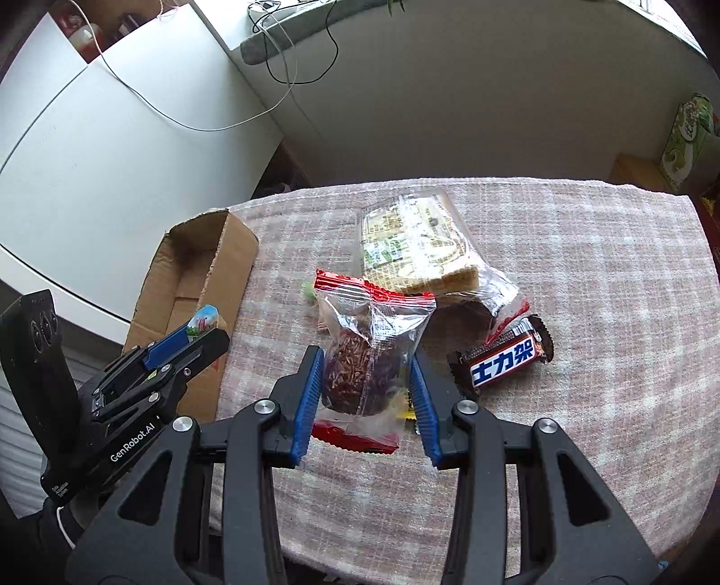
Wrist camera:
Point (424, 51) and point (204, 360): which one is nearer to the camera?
point (204, 360)
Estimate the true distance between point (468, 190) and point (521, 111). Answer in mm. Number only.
440
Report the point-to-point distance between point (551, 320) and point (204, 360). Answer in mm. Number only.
251
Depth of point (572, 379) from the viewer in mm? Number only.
158
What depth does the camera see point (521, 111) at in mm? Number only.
463
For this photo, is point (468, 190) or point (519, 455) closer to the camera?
point (519, 455)
